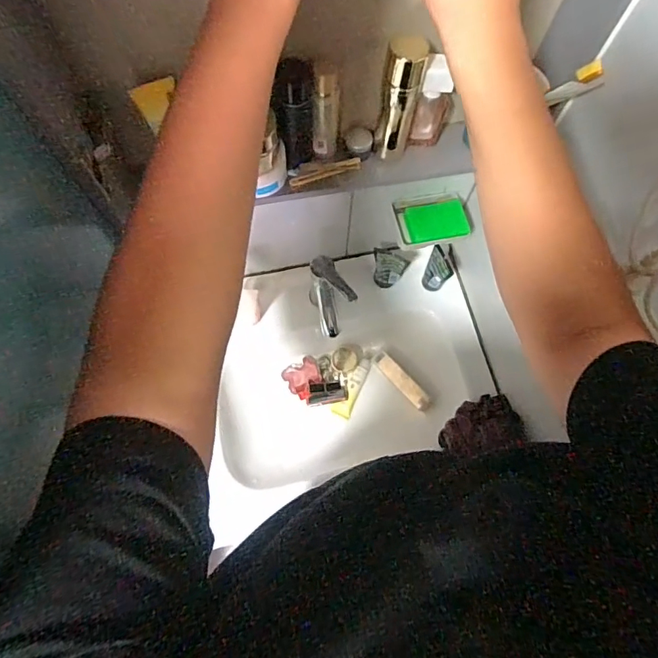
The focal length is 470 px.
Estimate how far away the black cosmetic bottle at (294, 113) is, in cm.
55.3
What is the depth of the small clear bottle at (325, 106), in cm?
56.6
